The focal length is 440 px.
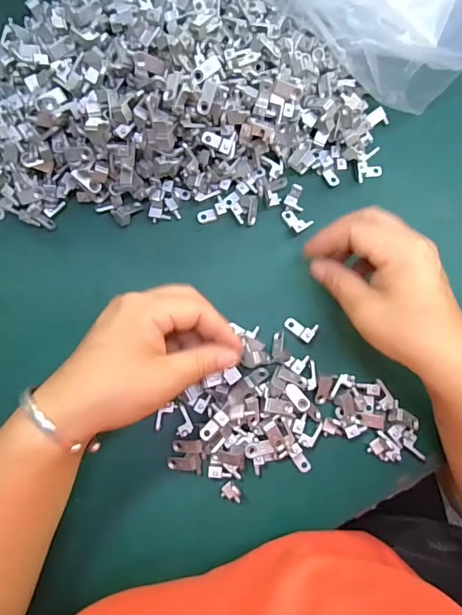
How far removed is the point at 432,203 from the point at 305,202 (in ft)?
0.36

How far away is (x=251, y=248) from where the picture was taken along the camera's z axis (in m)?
0.35

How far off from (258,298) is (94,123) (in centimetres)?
17.4

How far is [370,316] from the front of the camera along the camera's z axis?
0.28 metres

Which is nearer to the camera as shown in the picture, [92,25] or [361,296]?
[361,296]

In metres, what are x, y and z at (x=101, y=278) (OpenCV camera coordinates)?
(-0.102, -0.023, 0.345)

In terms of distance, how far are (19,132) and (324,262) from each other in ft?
0.78

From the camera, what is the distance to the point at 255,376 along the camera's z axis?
1.084ft

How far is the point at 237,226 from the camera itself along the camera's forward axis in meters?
0.35

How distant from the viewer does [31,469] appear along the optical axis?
0.757 ft

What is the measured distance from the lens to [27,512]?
0.799 feet

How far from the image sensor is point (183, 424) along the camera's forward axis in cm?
32.2

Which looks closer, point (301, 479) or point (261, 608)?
point (261, 608)

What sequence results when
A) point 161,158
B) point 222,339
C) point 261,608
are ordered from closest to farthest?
1. point 261,608
2. point 222,339
3. point 161,158

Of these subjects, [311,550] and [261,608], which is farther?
[311,550]

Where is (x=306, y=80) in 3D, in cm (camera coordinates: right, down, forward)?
(6.1, -18.3, 35.1)

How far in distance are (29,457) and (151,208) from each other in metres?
0.20

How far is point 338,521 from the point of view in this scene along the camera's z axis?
32.1 centimetres

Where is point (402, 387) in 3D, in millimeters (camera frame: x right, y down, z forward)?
(131, 61, 334)

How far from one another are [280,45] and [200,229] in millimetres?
150

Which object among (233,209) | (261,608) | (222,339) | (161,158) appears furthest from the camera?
(233,209)

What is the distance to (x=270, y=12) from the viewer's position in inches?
13.66

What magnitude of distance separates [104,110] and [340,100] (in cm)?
17.9
